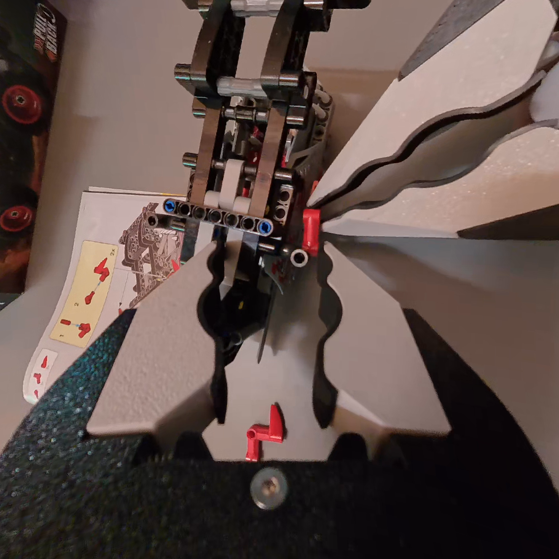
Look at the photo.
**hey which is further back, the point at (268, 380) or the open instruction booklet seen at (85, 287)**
open instruction booklet seen at (85, 287)

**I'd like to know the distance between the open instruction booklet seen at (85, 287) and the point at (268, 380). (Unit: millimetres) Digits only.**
173

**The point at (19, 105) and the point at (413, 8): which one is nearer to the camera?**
point at (413, 8)

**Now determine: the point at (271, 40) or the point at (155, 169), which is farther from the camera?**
point at (155, 169)

